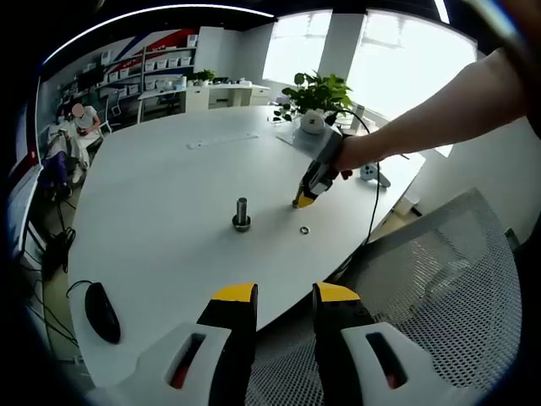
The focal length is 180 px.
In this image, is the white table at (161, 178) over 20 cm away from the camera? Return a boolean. true
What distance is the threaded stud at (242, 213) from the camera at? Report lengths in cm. 31.7 cm
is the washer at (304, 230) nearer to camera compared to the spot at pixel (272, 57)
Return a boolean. true
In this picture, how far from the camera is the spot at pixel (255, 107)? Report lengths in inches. 47.4 in
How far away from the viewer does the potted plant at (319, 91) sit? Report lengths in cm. 83.4 cm
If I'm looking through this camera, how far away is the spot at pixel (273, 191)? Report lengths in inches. 17.9 in
